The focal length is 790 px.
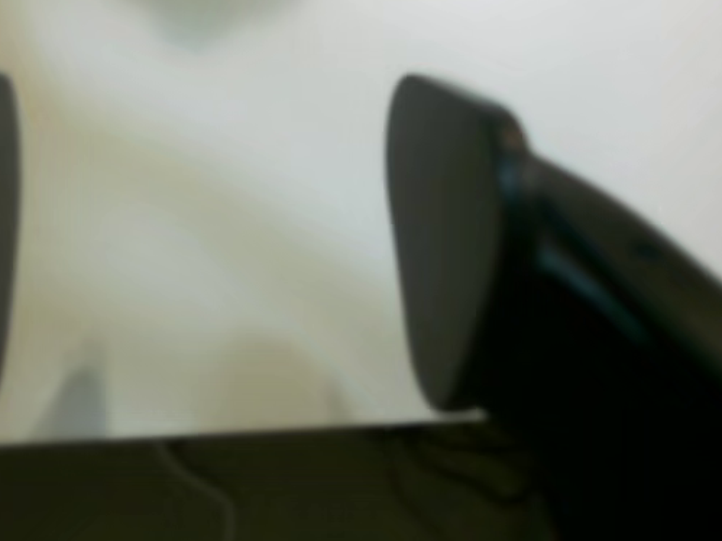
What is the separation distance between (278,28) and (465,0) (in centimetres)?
5.6

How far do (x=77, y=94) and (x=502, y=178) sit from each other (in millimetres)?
124

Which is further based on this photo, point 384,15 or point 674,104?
point 674,104

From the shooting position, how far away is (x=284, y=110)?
0.200 meters

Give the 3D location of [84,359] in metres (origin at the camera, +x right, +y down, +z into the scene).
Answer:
(-0.066, 0.022, 0.183)

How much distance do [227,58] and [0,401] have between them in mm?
99

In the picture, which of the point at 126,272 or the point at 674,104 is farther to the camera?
the point at 674,104

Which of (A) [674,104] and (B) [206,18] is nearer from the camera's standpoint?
(B) [206,18]

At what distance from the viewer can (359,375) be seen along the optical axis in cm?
21.9

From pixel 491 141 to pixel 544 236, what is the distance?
0.011 m

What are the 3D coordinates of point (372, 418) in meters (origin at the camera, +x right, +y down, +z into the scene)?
(0.002, 0.039, 0.223)

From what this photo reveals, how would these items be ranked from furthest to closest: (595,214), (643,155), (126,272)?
(643,155), (126,272), (595,214)

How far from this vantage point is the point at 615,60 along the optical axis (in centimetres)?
24.7

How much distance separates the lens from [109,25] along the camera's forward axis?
0.579 feet

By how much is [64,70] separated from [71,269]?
0.047 metres

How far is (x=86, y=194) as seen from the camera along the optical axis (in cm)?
17.9

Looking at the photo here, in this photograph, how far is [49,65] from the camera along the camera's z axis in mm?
171

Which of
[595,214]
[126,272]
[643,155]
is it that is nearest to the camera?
[595,214]

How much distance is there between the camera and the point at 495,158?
8.6cm

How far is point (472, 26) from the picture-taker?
0.223 metres

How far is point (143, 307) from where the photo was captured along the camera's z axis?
18.9cm

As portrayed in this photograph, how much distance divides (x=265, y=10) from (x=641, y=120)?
0.123 m

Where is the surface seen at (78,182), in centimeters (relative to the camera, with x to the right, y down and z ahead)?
(-6.6, -2.0, 17.7)
